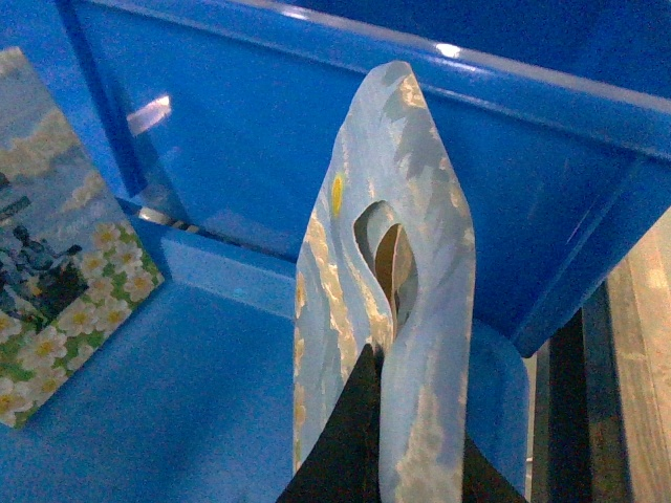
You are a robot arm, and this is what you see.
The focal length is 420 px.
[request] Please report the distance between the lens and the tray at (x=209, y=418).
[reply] ~23.4 centimetres
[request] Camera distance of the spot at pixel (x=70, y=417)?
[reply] ~22.8 centimetres
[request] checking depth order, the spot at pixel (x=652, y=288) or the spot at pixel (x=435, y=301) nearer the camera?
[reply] the spot at pixel (x=435, y=301)
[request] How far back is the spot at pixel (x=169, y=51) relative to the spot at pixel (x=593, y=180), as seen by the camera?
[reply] ~3.9 centimetres
